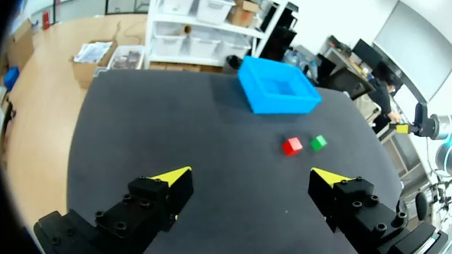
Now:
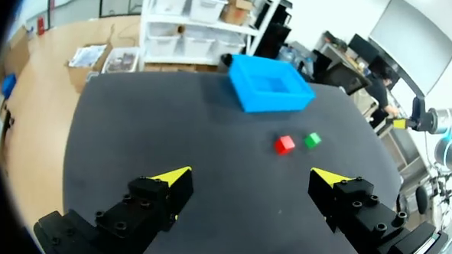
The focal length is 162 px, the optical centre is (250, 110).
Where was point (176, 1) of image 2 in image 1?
[183, 1]
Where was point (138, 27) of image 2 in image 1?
[145, 25]
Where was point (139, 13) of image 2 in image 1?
[146, 12]
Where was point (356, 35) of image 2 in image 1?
[360, 40]
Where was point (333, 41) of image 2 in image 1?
[338, 46]
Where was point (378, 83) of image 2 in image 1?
[381, 89]
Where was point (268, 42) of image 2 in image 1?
[274, 45]
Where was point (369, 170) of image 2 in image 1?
[370, 172]
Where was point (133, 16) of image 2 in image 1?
[139, 14]
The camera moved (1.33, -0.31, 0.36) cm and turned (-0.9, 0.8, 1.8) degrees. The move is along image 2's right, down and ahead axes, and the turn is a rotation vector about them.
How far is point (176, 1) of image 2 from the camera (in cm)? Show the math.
Same point in image 1: (183, 1)
Lens distortion: too large to triangulate
Estimated depth ≈ 98.1 cm
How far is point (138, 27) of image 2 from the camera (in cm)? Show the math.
Same point in image 1: (145, 25)
Lens distortion: too large to triangulate
Estimated depth ≈ 176.3 cm
